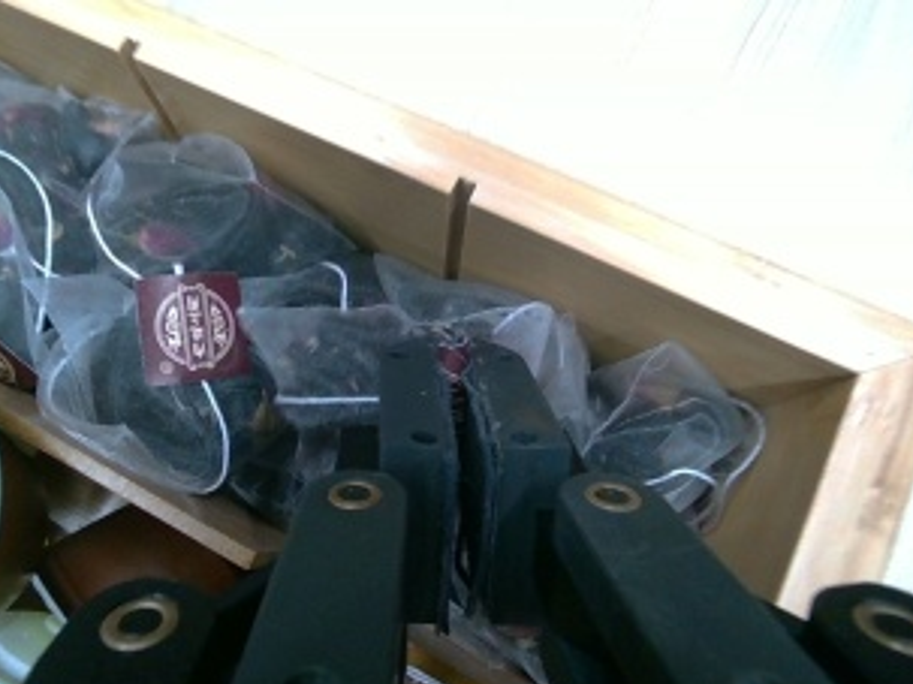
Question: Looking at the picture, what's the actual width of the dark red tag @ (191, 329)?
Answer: 17 mm.

